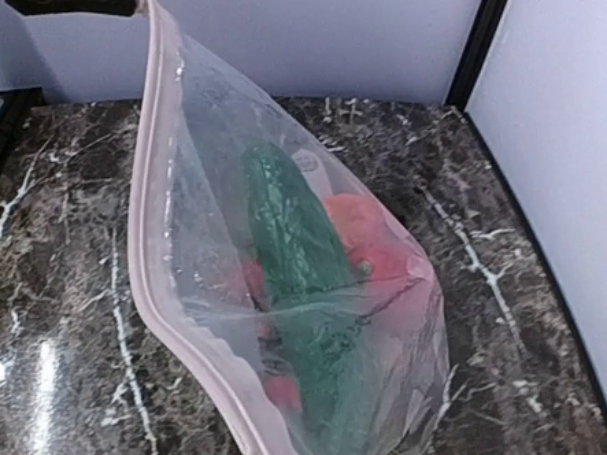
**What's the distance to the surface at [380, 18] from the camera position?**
68.3 centimetres

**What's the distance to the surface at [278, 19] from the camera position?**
66.4 centimetres

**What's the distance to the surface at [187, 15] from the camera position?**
63.3 centimetres

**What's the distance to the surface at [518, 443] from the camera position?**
39.6 centimetres

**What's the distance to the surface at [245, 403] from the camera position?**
8.8 centimetres

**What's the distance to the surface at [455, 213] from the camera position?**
59.3 centimetres

